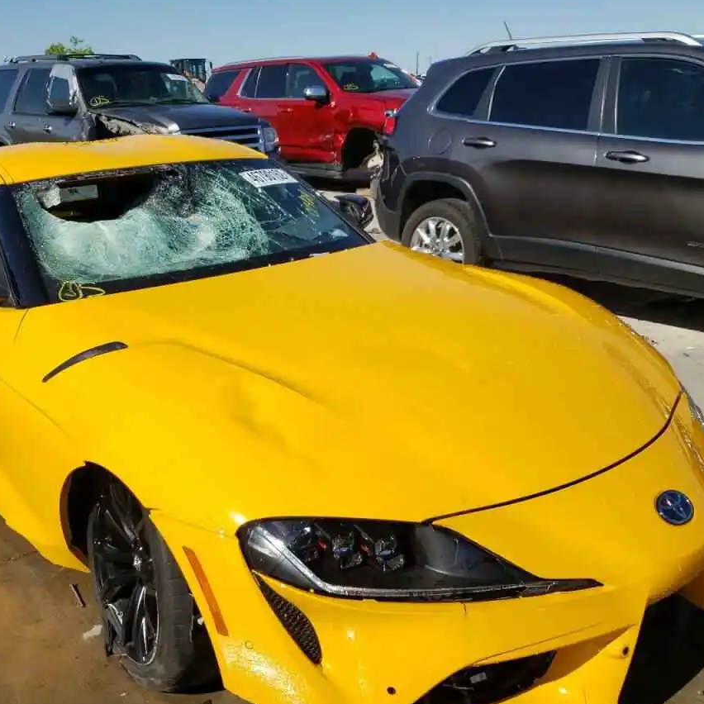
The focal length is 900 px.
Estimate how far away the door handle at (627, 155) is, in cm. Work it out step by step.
Edges: (605, 156), (648, 156)
Real span ≈ 26.1 cm
Span in pixels = 648 - 605 = 43 px
Depth = focal length × real span / span in pixels = 900 × 26.1 / 43 = 546.3 cm
